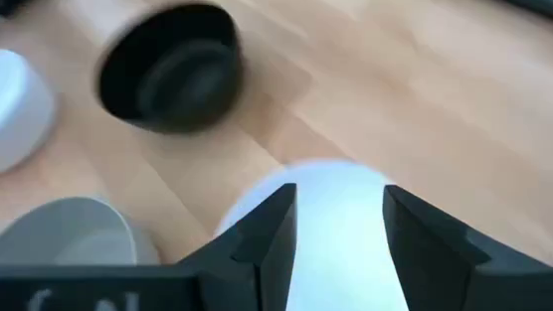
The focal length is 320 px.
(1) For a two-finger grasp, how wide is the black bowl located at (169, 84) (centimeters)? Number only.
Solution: 15.2
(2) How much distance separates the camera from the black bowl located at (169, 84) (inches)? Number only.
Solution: 15.1
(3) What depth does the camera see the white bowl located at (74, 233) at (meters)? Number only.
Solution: 0.295
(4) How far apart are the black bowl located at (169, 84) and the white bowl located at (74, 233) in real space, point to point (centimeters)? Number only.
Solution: 18.4
